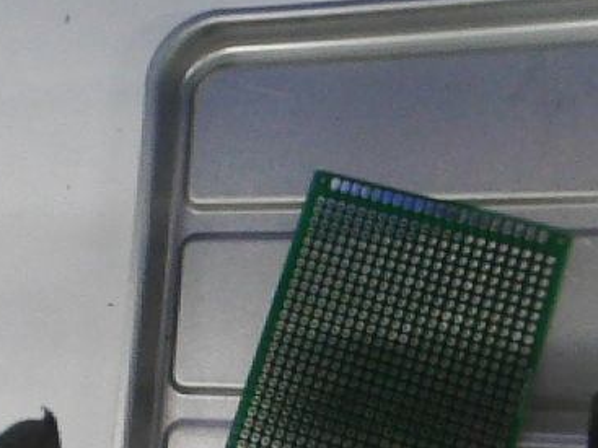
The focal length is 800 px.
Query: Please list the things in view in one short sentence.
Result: A green perforated circuit board, a silver-grey metal tray, a pale surface and dark gripper tips at the lower edges are in view.
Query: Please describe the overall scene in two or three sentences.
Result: A green perforated circuit board lies at an angle in a shallow silver-grey metal tray with raised ridges. The tray rests on a pale surface marked with a few small dark specks. Dark parts, probably the gripper's fingertips, are visible at the lower left and lower right edges.
Query: what is distance of the point at (183, 215) to the camera
Result: Roughly 19.9 cm.
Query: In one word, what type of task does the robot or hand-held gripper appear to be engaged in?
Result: Manipulation
